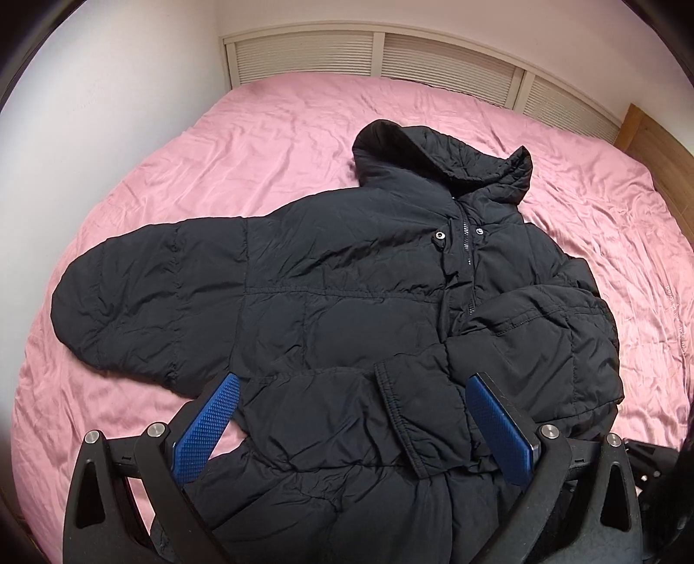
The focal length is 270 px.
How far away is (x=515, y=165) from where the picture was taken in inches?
14.10

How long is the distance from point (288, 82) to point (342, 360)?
40.66 inches

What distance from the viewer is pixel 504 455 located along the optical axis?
0.066 meters

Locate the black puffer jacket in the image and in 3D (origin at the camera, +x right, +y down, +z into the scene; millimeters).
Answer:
(347, 304), at (-5, 10, 279)

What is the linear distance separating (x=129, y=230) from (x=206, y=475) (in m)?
0.421

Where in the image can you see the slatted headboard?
(391,57)

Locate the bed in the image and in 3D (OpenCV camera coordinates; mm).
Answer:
(260, 143), at (-203, -336, 504)

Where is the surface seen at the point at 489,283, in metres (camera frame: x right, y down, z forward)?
(0.177, -0.014, 0.313)

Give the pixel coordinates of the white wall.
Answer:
[87, 109]

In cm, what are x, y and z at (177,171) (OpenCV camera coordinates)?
(-37.3, -26.4, 43.8)

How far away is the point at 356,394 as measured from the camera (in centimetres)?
21.5

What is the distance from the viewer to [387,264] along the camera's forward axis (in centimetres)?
30.7

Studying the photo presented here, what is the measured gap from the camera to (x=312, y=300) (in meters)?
0.277

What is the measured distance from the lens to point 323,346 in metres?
0.255

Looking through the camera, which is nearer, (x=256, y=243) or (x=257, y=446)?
(x=257, y=446)

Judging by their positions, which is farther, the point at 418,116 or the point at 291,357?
the point at 418,116

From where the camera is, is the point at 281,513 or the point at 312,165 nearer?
the point at 281,513

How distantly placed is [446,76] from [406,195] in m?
1.122

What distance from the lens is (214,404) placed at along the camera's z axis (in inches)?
3.34

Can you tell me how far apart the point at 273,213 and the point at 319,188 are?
0.397ft

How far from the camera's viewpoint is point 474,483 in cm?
17.2
